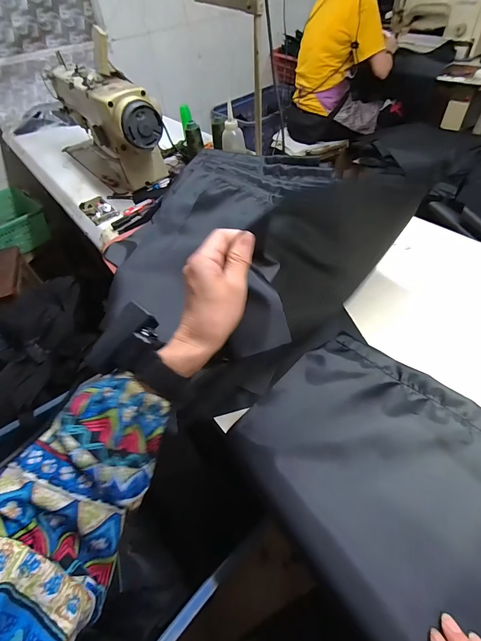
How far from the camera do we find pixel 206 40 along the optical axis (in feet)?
5.648

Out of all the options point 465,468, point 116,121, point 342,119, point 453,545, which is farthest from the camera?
point 342,119

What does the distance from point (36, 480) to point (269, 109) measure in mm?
2301

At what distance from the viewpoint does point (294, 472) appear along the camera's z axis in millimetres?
351

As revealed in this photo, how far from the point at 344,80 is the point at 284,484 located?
1.640 m

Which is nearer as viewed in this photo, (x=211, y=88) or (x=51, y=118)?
(x=51, y=118)

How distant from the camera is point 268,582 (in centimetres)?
78.8

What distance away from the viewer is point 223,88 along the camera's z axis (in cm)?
194.6

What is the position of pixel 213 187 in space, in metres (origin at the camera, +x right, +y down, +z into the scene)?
(-0.055, -0.276, 0.640)

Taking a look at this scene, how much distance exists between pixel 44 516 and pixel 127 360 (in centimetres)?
13.8

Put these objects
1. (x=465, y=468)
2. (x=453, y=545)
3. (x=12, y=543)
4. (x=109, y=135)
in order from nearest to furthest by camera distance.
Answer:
1. (x=12, y=543)
2. (x=453, y=545)
3. (x=465, y=468)
4. (x=109, y=135)

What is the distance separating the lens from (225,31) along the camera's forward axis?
68.28 inches

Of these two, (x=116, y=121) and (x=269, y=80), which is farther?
(x=269, y=80)

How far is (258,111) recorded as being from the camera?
2.389 ft

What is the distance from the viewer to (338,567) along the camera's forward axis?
30.0 centimetres

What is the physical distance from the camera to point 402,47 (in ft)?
4.782

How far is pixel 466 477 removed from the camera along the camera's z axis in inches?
12.35

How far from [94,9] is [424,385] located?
6.065 ft

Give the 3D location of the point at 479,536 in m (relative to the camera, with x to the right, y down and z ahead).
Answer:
(0.221, 0.199, 0.285)

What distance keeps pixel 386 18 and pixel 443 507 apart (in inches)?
77.70

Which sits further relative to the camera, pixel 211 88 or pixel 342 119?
pixel 211 88

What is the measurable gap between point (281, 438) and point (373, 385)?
13.6 cm

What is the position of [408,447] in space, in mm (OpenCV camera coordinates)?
(184, 139, 339)
